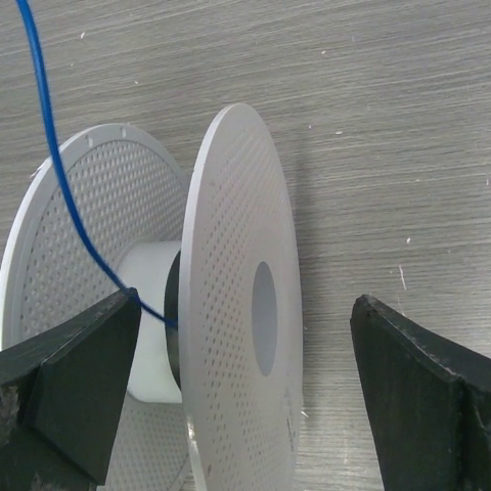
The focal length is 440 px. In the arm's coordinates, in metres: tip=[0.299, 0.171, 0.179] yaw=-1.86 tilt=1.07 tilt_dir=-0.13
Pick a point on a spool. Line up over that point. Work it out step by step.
Spool: pixel (233, 205)
Spot straight below the gripper: (258, 306)
Error right in the picture ≈ -0.005 m
Error up in the picture ≈ 0.036 m
Picture right, in the arm's axes = (cos(yaw), sin(yaw)) = (cos(-1.86), sin(-1.86)) = (-0.285, -0.958)
Picture up, in the arm's axes = (-sin(yaw), cos(yaw)) = (0.958, -0.285)
Move = error right × picture right + error up × picture up = -0.005 × (-0.285, -0.958) + 0.036 × (0.958, -0.285) = (0.036, -0.005) m
Goal = tip + move = (0.299, 0.171) + (0.036, -0.005) = (0.335, 0.166) m
Length of the move = √(0.036² + (-0.005)²) = 0.036 m
Lined up already (within 0.02 m)? 0.036 ≥ 0.02, so no
